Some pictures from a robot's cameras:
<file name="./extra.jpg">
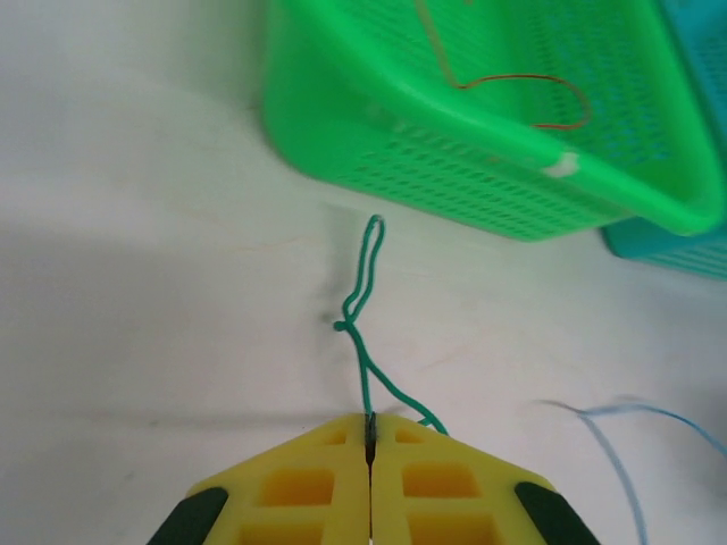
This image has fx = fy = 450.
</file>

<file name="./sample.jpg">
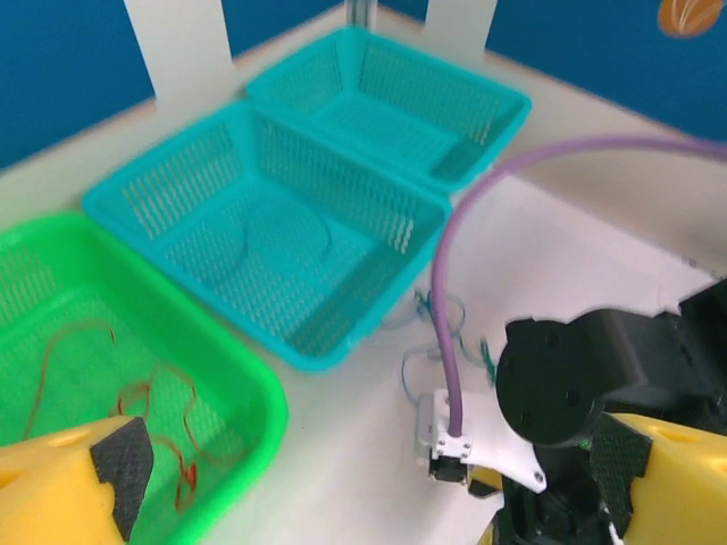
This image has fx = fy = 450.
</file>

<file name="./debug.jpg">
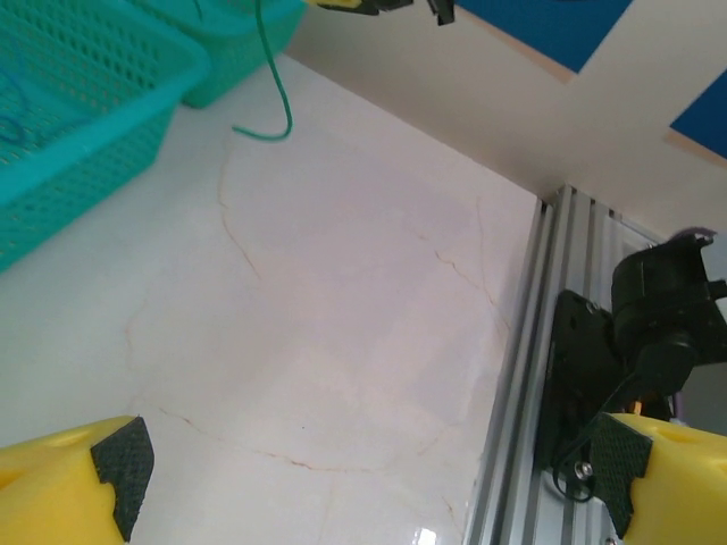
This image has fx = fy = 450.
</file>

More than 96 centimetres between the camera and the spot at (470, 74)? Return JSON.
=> {"estimate": false}
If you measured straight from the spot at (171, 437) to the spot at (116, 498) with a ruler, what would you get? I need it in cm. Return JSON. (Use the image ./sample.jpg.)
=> {"estimate_cm": 39.8}
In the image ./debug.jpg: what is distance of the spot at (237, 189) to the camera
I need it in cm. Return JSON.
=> {"estimate_cm": 40.6}
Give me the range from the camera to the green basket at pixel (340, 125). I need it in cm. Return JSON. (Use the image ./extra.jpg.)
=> {"estimate_cm": 16.7}
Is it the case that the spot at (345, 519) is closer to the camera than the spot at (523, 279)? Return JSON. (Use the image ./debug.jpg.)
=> {"estimate": true}
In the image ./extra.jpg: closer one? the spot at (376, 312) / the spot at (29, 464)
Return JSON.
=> {"estimate": "spot at (29, 464)"}
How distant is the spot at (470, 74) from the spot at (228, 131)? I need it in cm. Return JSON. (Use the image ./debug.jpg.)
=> {"estimate_cm": 32.0}
